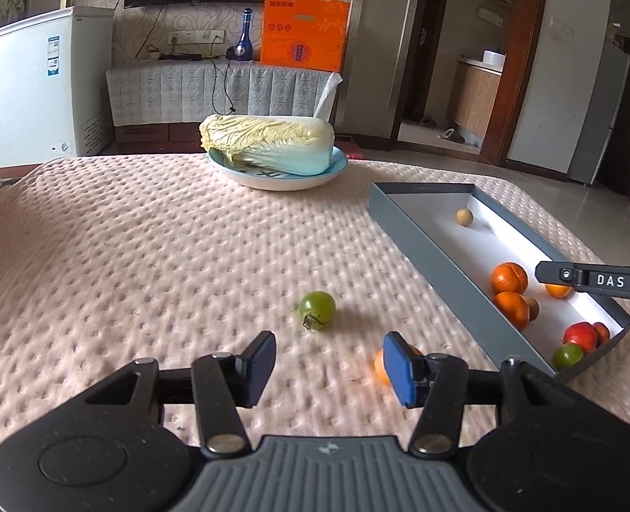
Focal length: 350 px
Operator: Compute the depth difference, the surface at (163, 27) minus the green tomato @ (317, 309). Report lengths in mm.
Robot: 1377 mm
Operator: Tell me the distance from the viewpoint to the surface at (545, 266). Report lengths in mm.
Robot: 288 mm
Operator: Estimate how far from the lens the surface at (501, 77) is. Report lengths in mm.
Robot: 2226 mm
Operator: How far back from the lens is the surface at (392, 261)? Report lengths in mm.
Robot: 357 mm
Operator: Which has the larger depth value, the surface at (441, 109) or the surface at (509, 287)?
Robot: the surface at (441, 109)
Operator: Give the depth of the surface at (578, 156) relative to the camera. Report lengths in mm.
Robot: 2507 mm
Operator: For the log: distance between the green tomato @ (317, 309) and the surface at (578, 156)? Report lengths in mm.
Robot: 3472 mm
